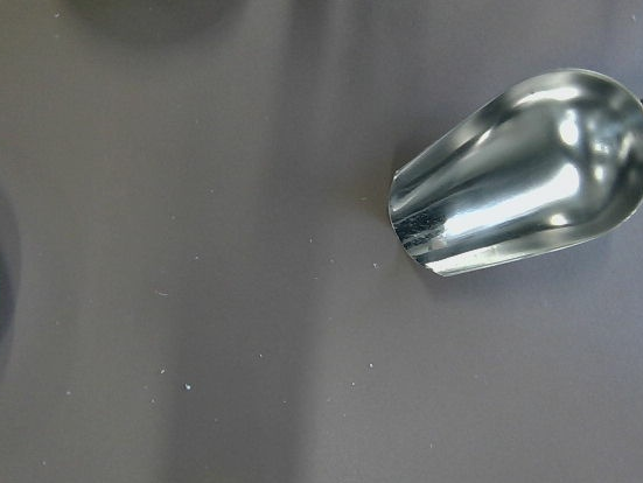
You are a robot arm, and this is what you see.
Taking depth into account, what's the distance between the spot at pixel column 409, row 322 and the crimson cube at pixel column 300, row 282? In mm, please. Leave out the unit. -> no crimson cube in view
